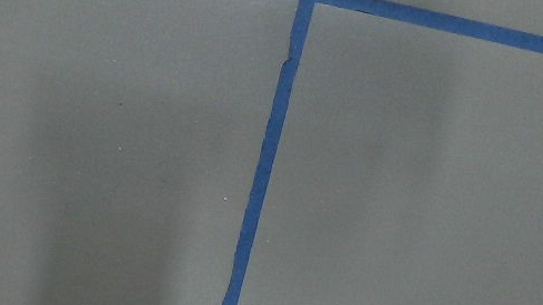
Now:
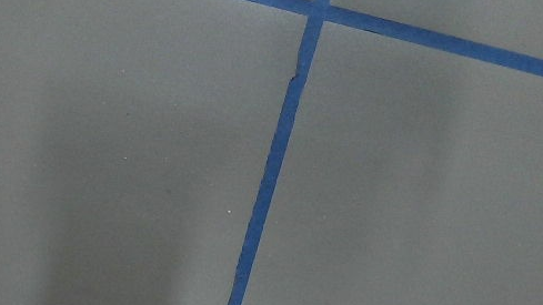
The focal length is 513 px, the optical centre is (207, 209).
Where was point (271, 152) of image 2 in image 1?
[266, 137]
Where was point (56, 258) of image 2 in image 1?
[54, 251]
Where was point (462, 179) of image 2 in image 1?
[458, 158]
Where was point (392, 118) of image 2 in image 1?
[387, 99]
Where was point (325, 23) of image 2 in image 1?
[317, 5]
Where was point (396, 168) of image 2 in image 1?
[392, 149]
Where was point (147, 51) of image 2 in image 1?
[137, 39]
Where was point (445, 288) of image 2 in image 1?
[444, 269]
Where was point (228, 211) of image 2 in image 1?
[224, 198]
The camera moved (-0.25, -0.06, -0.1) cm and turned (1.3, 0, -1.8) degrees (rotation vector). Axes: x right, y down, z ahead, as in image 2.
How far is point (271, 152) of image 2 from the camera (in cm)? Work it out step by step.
In image 1: (266, 137)
Lens distortion: small
With the camera's turn undone = (266, 137) rotated by (-1.3, 0, 1.8) degrees = (268, 151)
Disparity in x = 268 - 271 = -3 px, too small to triangulate
Depth by eye ≈ 33.8 cm
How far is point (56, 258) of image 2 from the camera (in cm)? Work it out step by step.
In image 1: (54, 251)
Lens distortion: small
With the camera's turn undone = (54, 251) rotated by (-1.3, 0, 1.8) degrees = (52, 258)
Disparity in x = 52 - 56 = -4 px, too small to triangulate
Depth by eye ≈ 35.2 cm
